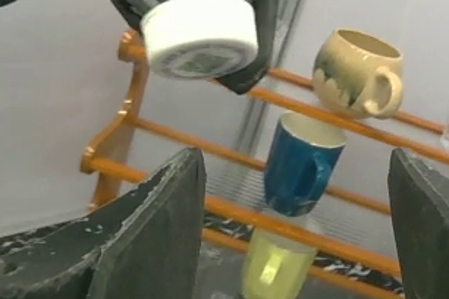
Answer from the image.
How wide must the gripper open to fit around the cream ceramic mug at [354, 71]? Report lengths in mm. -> 101 mm
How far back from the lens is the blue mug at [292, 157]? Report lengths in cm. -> 64.8 cm
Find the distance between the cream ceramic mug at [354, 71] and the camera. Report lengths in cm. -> 63.6 cm
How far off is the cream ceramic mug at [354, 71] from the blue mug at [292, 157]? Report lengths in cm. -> 11.9 cm
